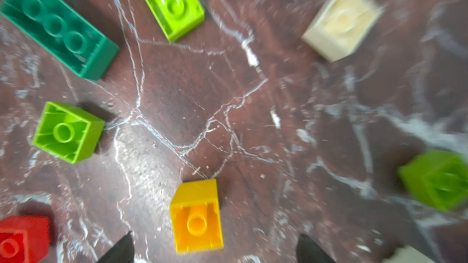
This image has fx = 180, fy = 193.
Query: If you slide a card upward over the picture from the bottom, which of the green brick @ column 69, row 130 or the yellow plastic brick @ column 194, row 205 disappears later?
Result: the green brick
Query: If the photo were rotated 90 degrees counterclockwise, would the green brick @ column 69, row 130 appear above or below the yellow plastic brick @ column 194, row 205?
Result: below
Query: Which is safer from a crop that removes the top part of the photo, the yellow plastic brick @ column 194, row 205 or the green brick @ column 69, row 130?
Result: the yellow plastic brick
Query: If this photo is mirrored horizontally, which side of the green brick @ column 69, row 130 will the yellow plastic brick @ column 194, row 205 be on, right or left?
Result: left
